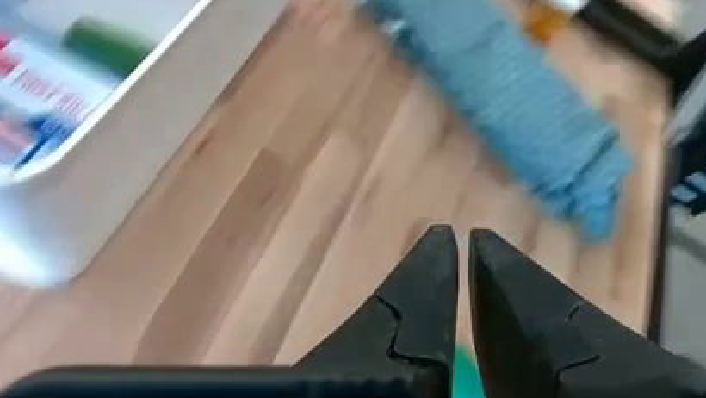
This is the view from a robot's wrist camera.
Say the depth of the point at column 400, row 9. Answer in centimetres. Roughly 54.0 centimetres from the viewpoint.
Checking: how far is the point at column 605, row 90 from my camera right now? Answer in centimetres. Around 66.0 centimetres.
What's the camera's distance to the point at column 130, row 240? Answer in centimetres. Its depth is about 41.8 centimetres.
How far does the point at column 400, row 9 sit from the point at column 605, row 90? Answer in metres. Just about 0.299 metres.
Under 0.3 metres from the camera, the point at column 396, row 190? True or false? False
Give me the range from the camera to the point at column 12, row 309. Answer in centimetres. Estimated at 38.1 centimetres.
